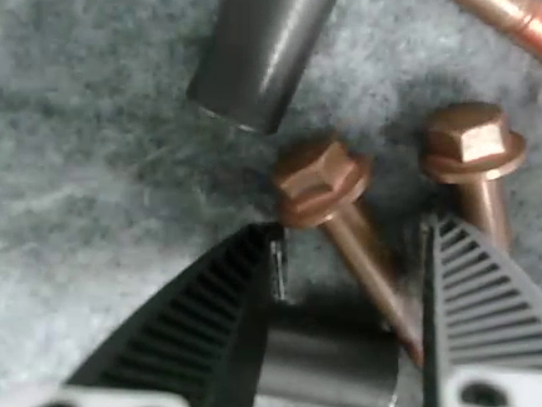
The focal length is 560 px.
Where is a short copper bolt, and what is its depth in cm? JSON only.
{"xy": [472, 144], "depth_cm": 10.3}
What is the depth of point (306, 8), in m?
0.096
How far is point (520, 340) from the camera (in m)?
0.085
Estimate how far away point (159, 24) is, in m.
0.106
